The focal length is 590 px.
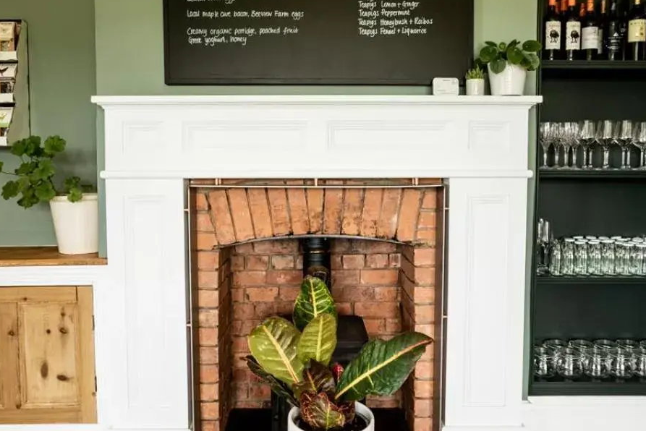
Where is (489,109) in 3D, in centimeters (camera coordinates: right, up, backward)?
(66, 42, -236)

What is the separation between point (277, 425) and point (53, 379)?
3.18 feet

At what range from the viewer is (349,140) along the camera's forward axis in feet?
7.77

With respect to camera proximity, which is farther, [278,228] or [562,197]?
[562,197]

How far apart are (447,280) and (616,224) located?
1.10 m

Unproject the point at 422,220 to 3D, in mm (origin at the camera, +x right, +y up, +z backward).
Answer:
(414, -20, -2494)

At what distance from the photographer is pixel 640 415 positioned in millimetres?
2705

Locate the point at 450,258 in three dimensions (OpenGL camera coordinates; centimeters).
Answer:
(52, -17, -245)

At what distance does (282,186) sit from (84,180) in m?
1.14

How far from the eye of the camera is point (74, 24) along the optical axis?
286 cm

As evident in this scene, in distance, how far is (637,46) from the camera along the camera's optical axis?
260 centimetres

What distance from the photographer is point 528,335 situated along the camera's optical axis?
257 centimetres

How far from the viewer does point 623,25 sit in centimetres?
267

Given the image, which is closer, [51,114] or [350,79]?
[350,79]

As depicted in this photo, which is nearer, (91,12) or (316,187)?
(316,187)

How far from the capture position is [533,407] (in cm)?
268

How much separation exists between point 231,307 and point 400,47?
143cm

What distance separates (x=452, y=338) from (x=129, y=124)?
1.57 m

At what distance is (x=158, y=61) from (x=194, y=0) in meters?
0.29

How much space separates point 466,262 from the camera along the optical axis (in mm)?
2452

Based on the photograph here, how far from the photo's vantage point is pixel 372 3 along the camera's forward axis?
7.78 feet
